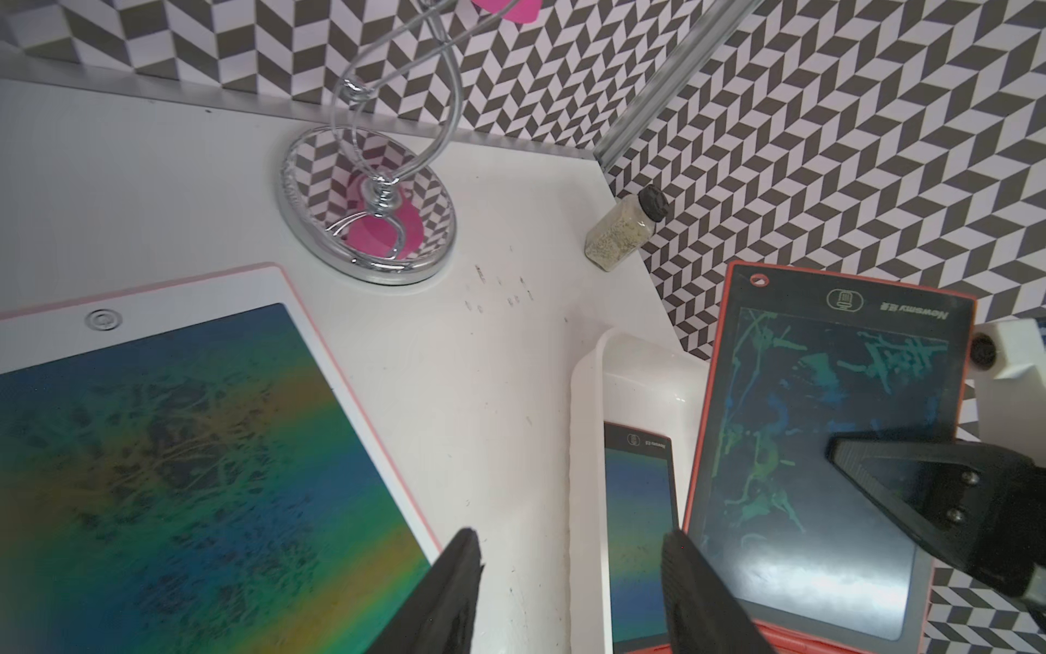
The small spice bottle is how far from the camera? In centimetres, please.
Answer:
48.2
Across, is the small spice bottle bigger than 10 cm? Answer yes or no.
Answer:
No
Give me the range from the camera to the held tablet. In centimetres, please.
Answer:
21.6
